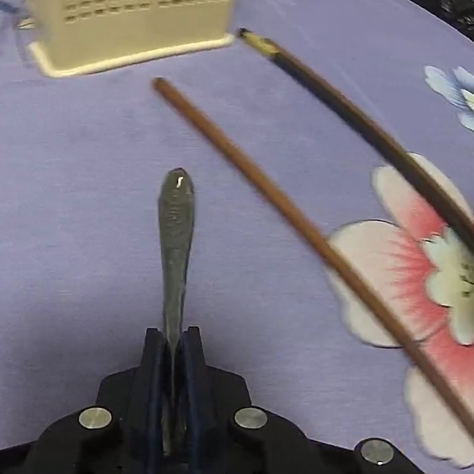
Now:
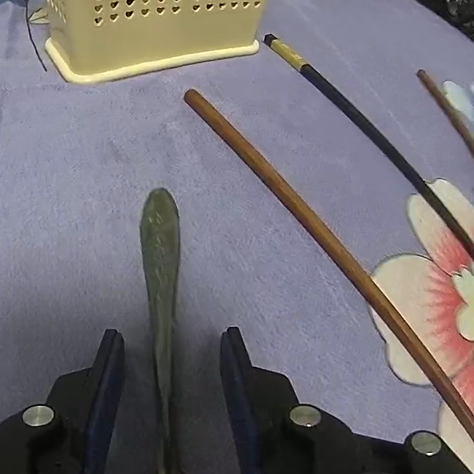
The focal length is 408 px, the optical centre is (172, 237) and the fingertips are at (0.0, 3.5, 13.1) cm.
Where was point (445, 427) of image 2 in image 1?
[414, 394]
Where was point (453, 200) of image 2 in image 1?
[428, 172]
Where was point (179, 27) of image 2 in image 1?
[149, 22]
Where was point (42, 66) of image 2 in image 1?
[25, 64]
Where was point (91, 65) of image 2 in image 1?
[68, 60]
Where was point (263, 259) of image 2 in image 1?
[218, 224]
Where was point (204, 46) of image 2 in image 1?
[176, 39]
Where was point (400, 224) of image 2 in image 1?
[364, 193]
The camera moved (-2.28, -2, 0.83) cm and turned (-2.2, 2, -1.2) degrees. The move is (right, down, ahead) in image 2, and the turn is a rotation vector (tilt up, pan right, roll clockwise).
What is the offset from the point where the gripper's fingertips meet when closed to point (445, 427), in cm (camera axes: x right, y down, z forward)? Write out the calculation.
Match in image 1: (414, 394)
Lens distortion: too large to triangulate
Depth by eye ≈ 12.0 cm
Right of the camera ≈ 10.7 cm
Down from the camera ≈ 7.4 cm
From the fingertips = (right, down, depth) − fingertips = (10.7, 7.4, 12.0) − (0.0, 3.5, 13.1) = (10.7, 3.9, -1.1) cm
Would the fingertips close on that exact spot? no
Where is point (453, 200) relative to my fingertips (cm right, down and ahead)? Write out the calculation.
Match in image 1: (428, 172)
Lens distortion: too large to triangulate
Depth by eye ≈ 19.4 cm
Right of the camera ≈ 16.2 cm
Down from the camera ≈ -2.2 cm
From the fingertips = (right, down, depth) − fingertips = (16.2, -2.2, 19.4) − (0.0, 3.5, 13.1) = (16.2, -5.7, 6.3) cm
Would the fingertips close on that exact spot? no
